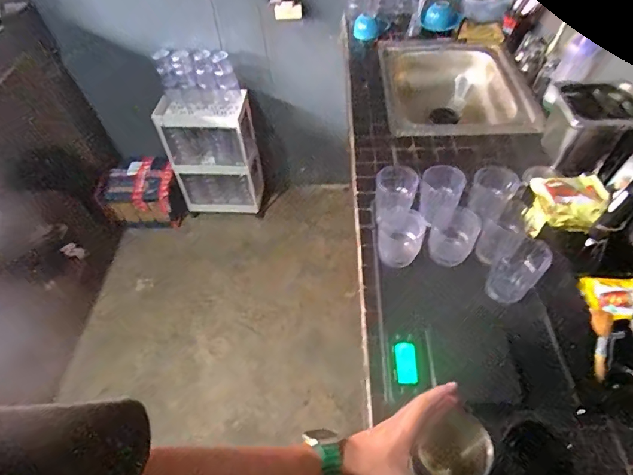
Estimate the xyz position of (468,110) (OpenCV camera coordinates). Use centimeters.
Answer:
(50.5, -42.3, 138.0)

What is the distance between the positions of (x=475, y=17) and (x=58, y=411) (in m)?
1.66

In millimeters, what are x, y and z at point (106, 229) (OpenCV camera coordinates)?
(-1021, -39, 2011)

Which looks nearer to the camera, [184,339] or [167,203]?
[184,339]

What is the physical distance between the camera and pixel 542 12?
52.69 inches

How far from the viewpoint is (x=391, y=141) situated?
1.07 m

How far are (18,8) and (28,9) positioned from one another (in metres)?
0.07

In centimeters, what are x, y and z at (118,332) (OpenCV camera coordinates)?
(-84.3, 40.7, 176.7)

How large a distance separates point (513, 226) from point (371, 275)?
0.936 ft

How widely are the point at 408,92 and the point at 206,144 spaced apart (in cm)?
100.3

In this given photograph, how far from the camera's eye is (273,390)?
1553 mm

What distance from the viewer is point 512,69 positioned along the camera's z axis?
129.2 cm

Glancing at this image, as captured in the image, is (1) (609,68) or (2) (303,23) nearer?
(1) (609,68)

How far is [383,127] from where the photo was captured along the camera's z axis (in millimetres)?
1111

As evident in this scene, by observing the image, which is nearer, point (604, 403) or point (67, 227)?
point (604, 403)

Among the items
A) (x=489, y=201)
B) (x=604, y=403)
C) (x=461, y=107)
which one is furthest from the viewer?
(x=461, y=107)

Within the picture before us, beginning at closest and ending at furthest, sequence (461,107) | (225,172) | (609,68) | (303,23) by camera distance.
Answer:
(609,68) → (461,107) → (303,23) → (225,172)

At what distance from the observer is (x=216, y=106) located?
1.78m

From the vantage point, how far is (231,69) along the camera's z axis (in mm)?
1677

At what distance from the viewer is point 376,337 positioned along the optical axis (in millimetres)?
711

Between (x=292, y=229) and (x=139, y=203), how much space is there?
2.482 feet

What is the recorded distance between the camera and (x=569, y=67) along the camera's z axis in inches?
40.65

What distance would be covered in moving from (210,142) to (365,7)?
2.832 ft
